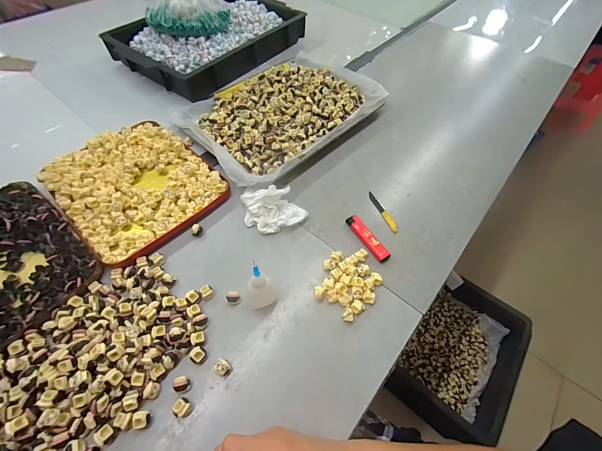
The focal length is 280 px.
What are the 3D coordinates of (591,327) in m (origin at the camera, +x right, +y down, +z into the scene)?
(1.539, 0.543, 1.464)

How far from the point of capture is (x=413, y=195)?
44.5cm

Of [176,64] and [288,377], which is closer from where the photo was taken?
[288,377]

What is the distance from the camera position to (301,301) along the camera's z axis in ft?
1.140

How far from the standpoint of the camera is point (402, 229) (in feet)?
1.343

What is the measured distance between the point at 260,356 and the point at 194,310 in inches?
3.70

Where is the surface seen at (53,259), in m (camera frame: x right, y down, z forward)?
(-0.318, 0.044, 0.353)

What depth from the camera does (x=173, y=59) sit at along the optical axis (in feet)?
1.838

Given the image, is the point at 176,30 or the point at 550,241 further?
the point at 550,241

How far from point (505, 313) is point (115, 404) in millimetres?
1047

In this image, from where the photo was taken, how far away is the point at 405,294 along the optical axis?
0.353 meters

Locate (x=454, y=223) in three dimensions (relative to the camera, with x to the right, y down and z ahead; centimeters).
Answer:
(23.1, -0.3, 41.5)

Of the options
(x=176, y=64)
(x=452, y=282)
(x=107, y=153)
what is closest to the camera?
(x=107, y=153)

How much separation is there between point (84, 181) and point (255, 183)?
25.4cm

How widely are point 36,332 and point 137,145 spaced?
0.309 m

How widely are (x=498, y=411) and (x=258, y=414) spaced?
79.2 cm

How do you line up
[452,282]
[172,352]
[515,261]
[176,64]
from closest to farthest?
[172,352]
[176,64]
[452,282]
[515,261]

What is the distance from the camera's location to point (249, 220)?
402mm

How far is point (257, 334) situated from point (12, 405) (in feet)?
0.788

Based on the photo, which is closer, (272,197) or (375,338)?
(375,338)

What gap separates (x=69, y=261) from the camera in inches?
13.75

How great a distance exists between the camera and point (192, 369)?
0.978ft

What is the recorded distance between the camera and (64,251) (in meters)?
0.358
